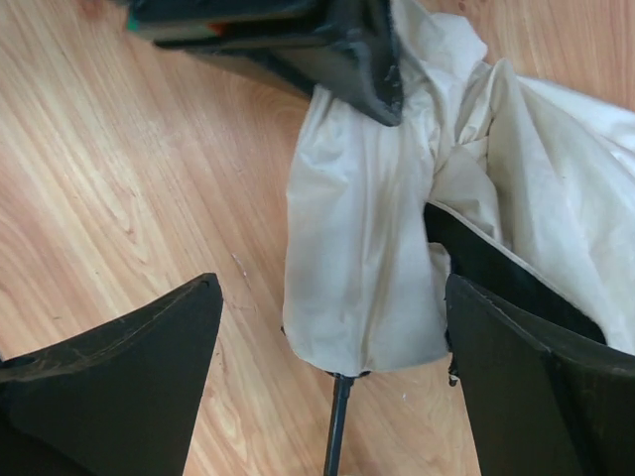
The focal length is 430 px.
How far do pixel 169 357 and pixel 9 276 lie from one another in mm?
140

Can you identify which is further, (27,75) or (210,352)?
(27,75)

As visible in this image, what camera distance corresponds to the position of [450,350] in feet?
0.53

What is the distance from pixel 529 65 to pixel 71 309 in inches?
9.84

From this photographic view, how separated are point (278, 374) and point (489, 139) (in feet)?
0.49

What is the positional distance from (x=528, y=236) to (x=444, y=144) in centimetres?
5.1

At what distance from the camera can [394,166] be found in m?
0.16

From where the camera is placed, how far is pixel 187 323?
118 millimetres

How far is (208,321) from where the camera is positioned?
13.9 cm

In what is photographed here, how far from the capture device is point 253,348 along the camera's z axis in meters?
0.21

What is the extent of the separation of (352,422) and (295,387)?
0.04m

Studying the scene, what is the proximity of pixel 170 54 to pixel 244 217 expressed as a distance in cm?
8.0

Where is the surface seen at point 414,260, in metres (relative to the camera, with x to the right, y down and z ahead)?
(0.036, 0.008, 0.157)

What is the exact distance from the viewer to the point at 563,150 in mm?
160

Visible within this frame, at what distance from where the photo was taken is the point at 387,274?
0.16 m

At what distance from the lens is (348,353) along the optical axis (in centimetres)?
16.2

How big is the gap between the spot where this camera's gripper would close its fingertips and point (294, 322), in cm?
2.5

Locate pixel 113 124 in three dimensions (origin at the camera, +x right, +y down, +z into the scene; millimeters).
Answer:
(-91, -51, 193)

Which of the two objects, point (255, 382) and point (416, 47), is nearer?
point (416, 47)

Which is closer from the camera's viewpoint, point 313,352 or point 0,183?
point 313,352

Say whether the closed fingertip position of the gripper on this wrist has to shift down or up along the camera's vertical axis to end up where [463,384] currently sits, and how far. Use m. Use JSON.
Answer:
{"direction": "down", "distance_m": 0.027}

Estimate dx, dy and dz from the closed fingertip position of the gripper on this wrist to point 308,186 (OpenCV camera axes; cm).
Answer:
(-0.3, -3.6, 0.7)

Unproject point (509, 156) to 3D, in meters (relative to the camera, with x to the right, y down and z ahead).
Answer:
(0.077, -0.033, 0.166)

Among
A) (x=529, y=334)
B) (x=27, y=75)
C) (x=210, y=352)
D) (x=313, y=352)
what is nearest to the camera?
(x=529, y=334)

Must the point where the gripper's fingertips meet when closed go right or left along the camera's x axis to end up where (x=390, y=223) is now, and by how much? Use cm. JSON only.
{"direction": "right", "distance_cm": 2.8}

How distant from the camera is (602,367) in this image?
67 mm

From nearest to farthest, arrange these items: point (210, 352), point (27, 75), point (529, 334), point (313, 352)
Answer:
point (529, 334), point (210, 352), point (313, 352), point (27, 75)
